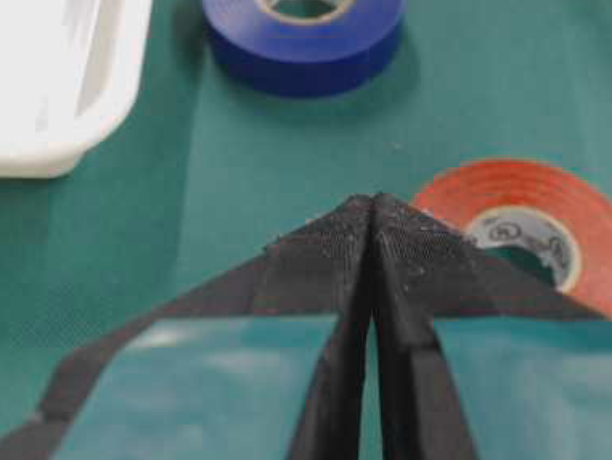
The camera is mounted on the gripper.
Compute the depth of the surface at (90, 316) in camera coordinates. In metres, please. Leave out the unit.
0.308

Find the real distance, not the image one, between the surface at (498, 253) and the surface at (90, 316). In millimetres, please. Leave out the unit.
128

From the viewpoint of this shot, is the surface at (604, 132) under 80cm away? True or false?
true

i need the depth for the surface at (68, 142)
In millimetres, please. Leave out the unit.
298

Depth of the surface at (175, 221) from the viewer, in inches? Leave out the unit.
13.0

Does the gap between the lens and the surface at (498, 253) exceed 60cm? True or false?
false

